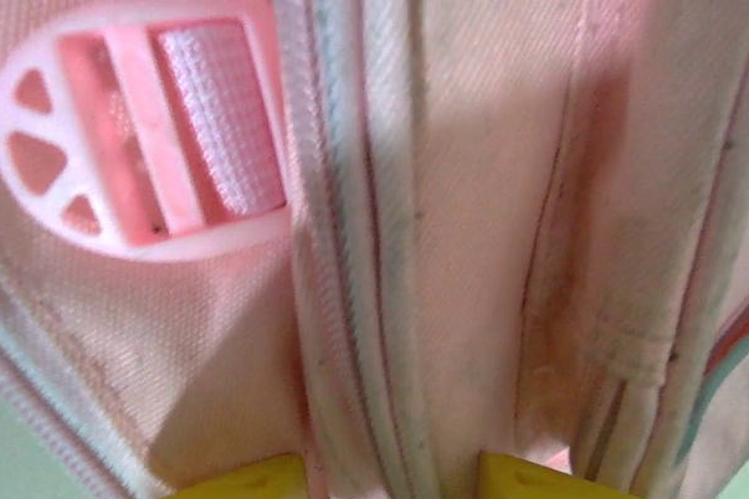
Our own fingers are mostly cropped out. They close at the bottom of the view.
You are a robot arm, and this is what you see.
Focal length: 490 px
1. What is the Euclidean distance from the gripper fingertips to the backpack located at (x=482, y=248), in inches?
1.9 in
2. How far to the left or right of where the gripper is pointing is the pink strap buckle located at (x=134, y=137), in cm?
3.0 cm to the left
